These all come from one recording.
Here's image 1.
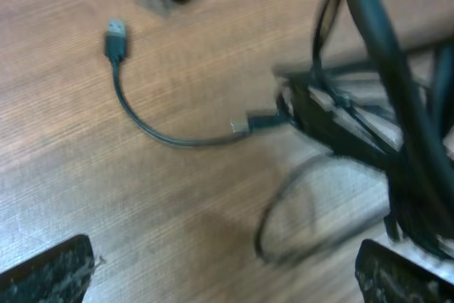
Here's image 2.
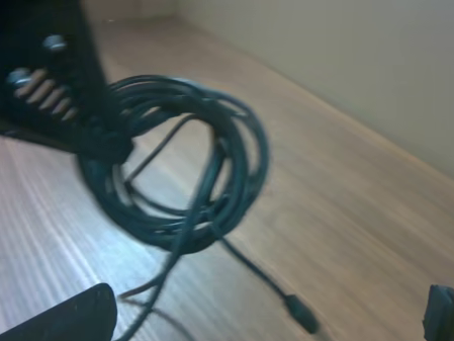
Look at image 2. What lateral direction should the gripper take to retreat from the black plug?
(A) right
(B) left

B

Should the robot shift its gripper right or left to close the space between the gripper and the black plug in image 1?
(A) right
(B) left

B

